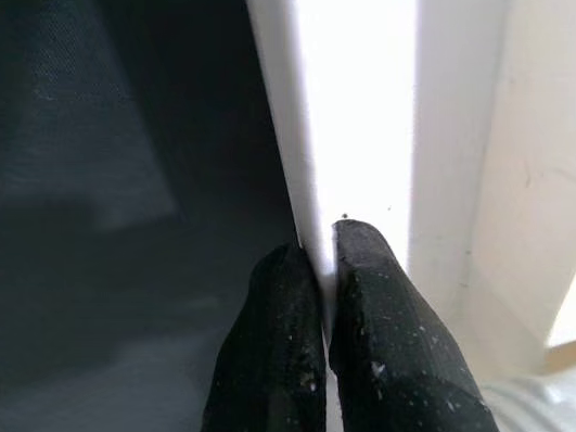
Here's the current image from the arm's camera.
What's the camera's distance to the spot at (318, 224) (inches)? Looks like 3.2 in.
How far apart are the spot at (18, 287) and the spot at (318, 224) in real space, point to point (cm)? Roughly 8.7 cm.
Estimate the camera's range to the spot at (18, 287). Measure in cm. It's 11.7 cm away.
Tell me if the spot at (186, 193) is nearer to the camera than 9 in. Yes.
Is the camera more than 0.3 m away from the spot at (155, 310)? No.
